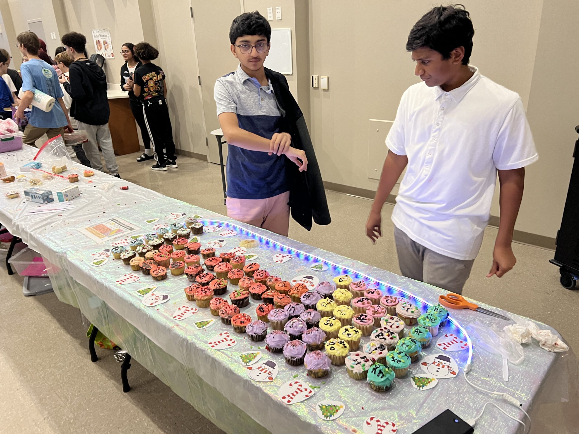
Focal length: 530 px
what's the real distance the clear plastic container @ (x=28, y=263) to the snowman paper cutout @ (x=440, y=366)
Use a full sentence.
The estimated distance from the snowman paper cutout @ (x=440, y=366) to the clear plastic container @ (x=28, y=263) is 8.4 feet.
the boy in white polo shirt how wide
Use a full sentence.
Width-wise, the boy in white polo shirt comes in at 1.5 feet.
The snowman paper cutout @ (x=440, y=366) — how long is it? Use a full sentence.
In the real world, the longest dimension of the snowman paper cutout @ (x=440, y=366) is about 0.3 feet.
From the camera, how far is the snowman paper cutout @ (x=440, y=366)? Use a full sentence.
From where the picture was taken, the snowman paper cutout @ (x=440, y=366) is about 4.4 feet away.
Which is bigger, the orange handled scissors or the black framed eyeglasses @ (x=250, y=47)? Use a full sentence.
Physically, out of the orange handled scissors and the black framed eyeglasses @ (x=250, y=47), the larger is the orange handled scissors.
